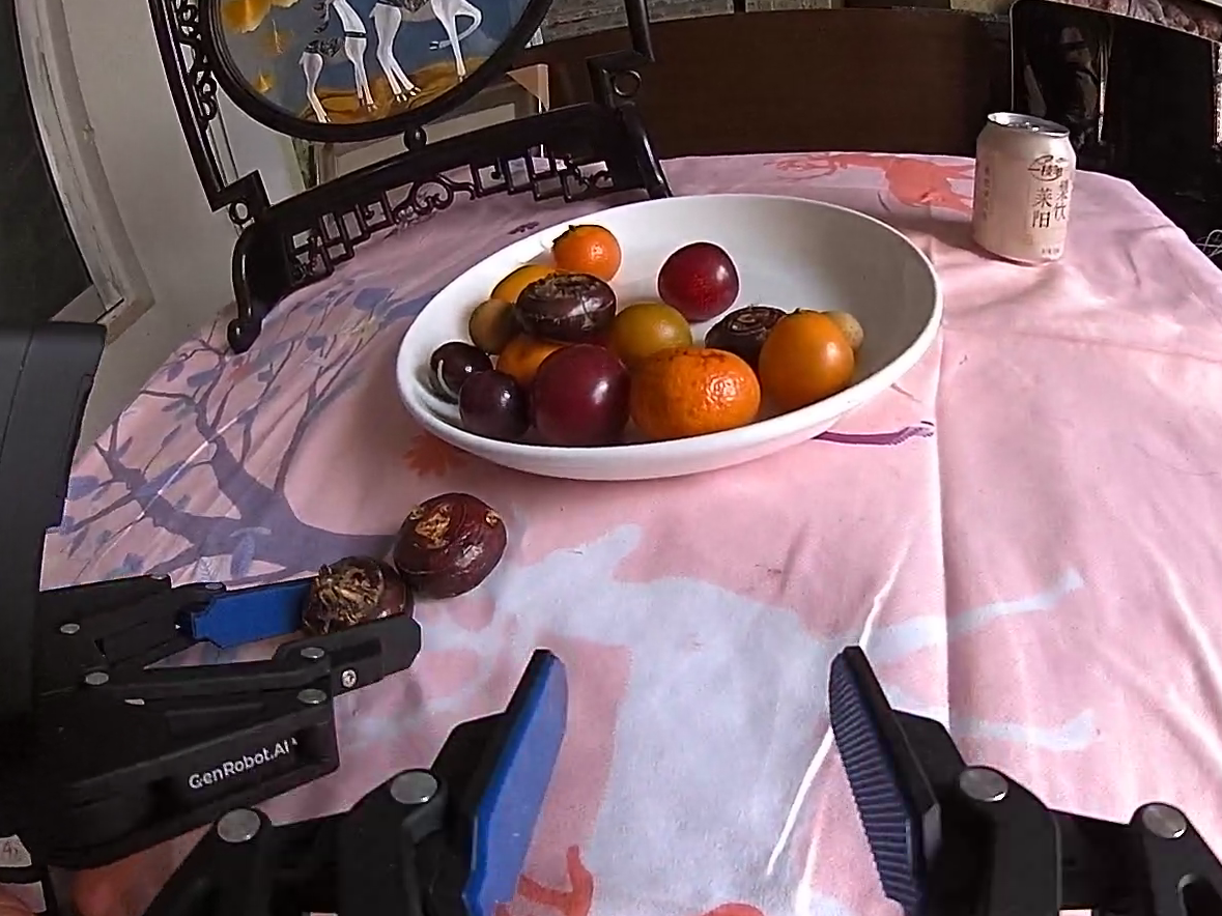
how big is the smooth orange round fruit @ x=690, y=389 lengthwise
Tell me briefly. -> I'd guess 44 millimeters.
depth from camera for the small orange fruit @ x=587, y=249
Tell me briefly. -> I'd estimate 327 millimeters.
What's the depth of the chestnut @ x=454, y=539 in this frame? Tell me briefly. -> It's about 203 millimeters away.
